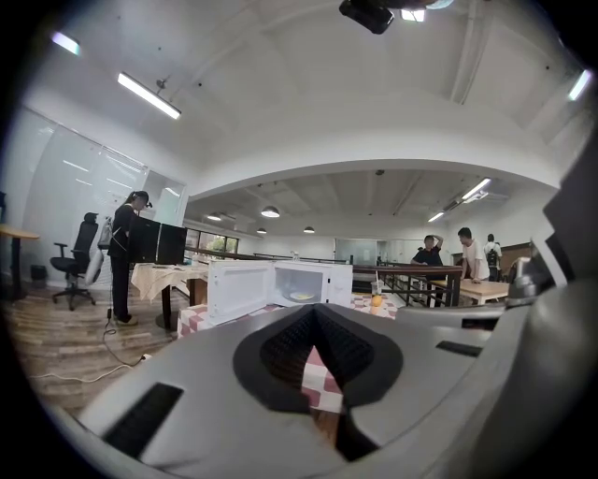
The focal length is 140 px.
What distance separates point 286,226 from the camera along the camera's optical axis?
4.837 meters

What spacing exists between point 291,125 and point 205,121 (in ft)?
5.578

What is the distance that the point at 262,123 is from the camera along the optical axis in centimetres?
199.9

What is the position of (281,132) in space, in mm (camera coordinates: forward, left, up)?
(1821, 369, 1564)

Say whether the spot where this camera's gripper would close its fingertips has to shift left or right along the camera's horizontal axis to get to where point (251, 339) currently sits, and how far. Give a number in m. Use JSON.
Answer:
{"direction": "left", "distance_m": 0.035}

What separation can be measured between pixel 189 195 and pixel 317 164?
2841mm

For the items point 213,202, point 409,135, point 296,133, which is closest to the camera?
point 409,135

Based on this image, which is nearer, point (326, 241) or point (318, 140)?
point (318, 140)

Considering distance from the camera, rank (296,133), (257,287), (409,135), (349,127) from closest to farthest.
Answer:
(257,287) < (409,135) < (349,127) < (296,133)

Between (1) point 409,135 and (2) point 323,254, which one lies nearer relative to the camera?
(1) point 409,135

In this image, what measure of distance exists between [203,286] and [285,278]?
1628 millimetres

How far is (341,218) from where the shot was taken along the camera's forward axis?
4612mm

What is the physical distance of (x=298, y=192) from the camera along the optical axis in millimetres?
3696

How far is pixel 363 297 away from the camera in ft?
3.229

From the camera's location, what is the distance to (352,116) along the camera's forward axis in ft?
4.723

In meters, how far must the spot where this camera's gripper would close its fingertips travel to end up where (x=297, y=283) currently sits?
0.881

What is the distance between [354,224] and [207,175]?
4237 mm

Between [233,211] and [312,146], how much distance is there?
12.127ft

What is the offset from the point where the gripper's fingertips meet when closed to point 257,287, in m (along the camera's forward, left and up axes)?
(0.556, 0.254, -0.204)

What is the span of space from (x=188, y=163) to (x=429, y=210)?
21.511 feet

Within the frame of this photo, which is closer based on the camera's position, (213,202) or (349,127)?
(349,127)

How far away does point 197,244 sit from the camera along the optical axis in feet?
13.109

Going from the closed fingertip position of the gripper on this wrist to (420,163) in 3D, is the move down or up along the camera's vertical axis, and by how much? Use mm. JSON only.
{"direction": "up", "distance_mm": 822}

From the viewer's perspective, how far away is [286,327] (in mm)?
71

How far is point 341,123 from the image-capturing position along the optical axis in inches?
58.71

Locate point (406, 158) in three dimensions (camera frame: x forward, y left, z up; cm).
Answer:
(115.4, -102.7, 79.8)

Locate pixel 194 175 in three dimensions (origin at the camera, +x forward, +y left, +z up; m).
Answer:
(2.479, 2.444, 1.342)
